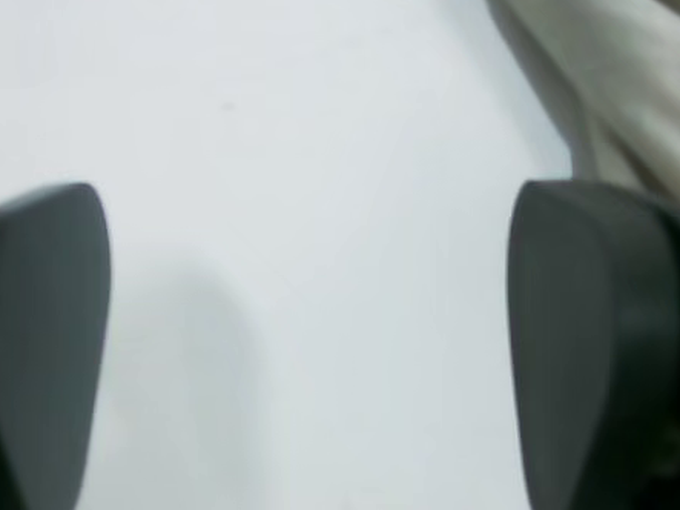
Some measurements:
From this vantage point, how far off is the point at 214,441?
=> About 171 millimetres.
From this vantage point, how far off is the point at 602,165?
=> About 206 millimetres.
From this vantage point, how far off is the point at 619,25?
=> About 203 millimetres.
